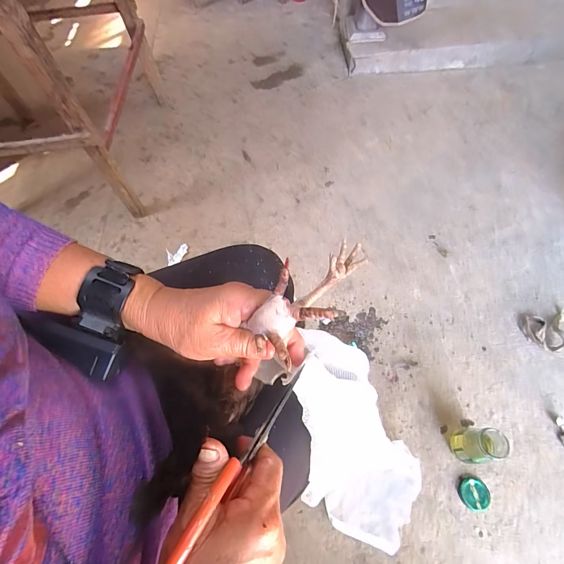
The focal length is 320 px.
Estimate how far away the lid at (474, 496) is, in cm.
61.6
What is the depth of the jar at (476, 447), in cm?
60.8
